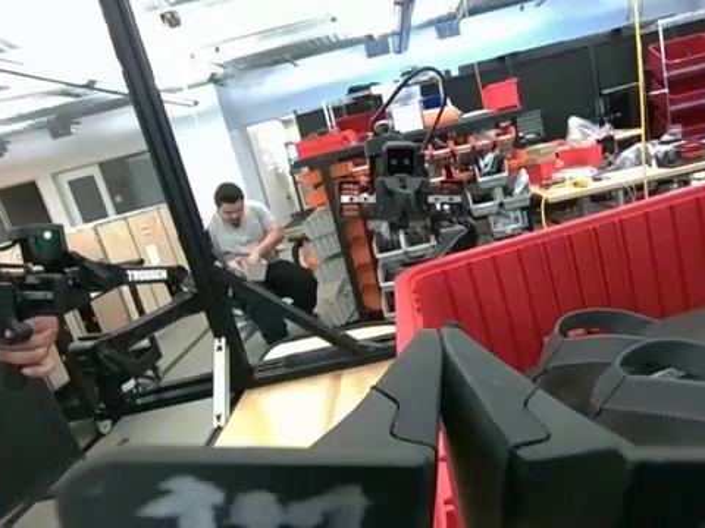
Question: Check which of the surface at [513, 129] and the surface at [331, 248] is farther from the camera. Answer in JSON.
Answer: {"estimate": "surface at [331, 248]"}

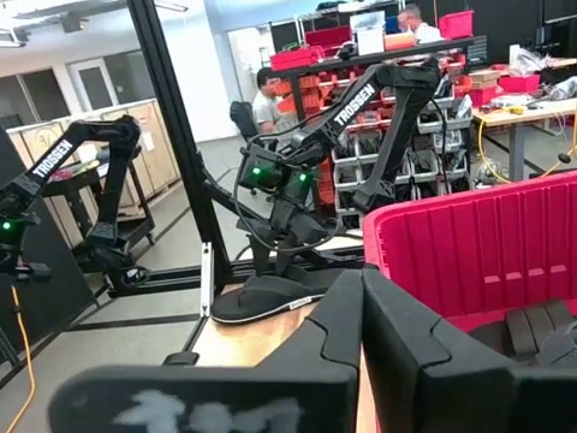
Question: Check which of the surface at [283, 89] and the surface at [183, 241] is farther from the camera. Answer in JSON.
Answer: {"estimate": "surface at [183, 241]"}

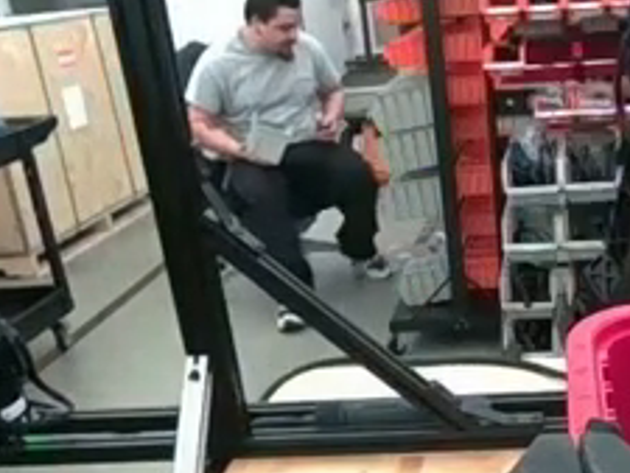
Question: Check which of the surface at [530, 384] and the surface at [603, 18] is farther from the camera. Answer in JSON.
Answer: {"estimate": "surface at [603, 18]"}

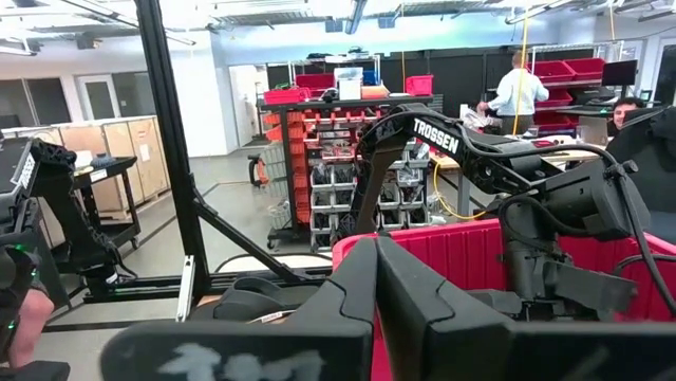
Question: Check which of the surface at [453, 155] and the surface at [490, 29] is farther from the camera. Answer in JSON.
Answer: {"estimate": "surface at [490, 29]"}

